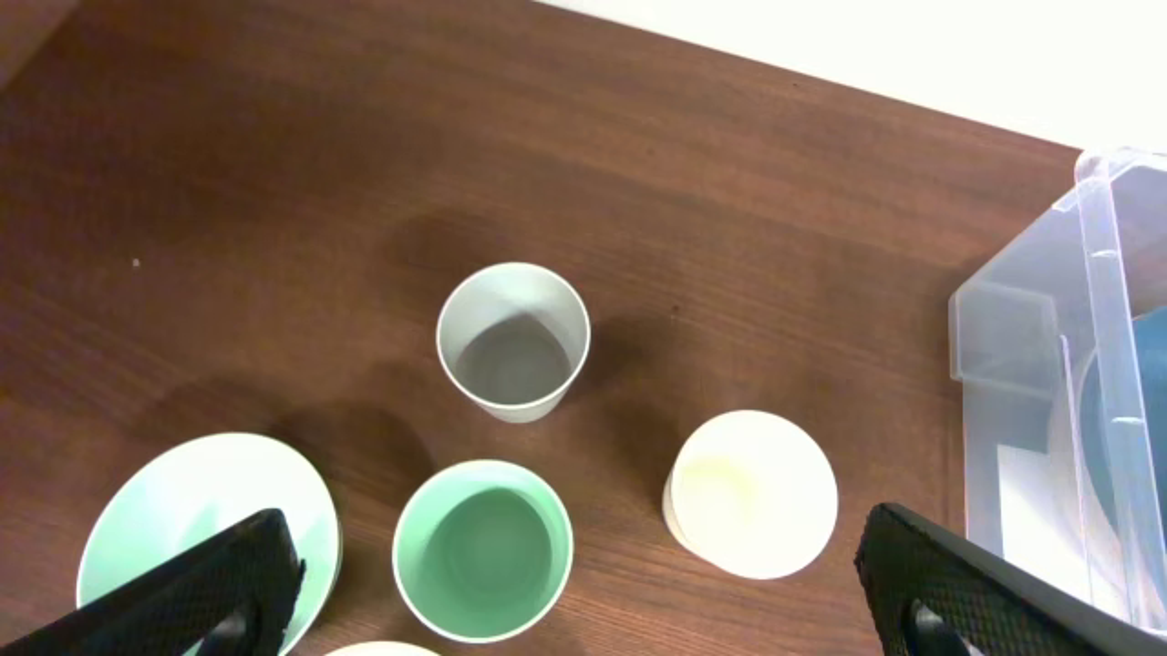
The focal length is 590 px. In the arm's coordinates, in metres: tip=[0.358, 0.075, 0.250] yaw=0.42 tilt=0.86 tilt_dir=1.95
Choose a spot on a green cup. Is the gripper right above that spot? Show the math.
Green cup: pixel (484, 547)
Going straight down, the gripper lands at: (560, 565)
Offset right in the image ≈ -0.043 m
Offset up in the image ≈ 0.010 m
Image right, in the arm's axes = (cos(yaw), sin(yaw)) = (cos(0.42), sin(0.42)) = (0.913, 0.408)
Image up, in the arm's axes = (-sin(yaw), cos(yaw)) = (-0.408, 0.913)
Move = offset right × image right + offset up × image up = -0.043 × (0.913, 0.408) + 0.010 × (-0.408, 0.913) = (-0.043, -0.008) m
New position = tip + move = (0.358, 0.075) + (-0.043, -0.008) = (0.315, 0.067) m
Length of the move = √((-0.043)² + (-0.008)²) = 0.044 m
Lined up (within 0.02 m)? 0.044 ≥ 0.02, so no
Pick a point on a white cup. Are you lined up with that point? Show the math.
White cup: pixel (513, 321)
Going straight down, the gripper lands at: (560, 565)
Offset right in the image ≈ -0.032 m
Offset up in the image ≈ 0.139 m
Image right, in the arm's axes = (cos(yaw), sin(yaw)) = (cos(0.42), sin(0.42)) = (0.913, 0.408)
Image up, in the arm's axes = (-sin(yaw), cos(yaw)) = (-0.408, 0.913)
Move = offset right × image right + offset up × image up = -0.032 × (0.913, 0.408) + 0.139 × (-0.408, 0.913) = (-0.086, 0.114) m
New position = tip + move = (0.358, 0.075) + (-0.086, 0.114) = (0.272, 0.189) m
Length of the move = √((-0.086)² + 0.114²) = 0.143 m
Lined up (within 0.02 m)? 0.143 ≥ 0.02, so no
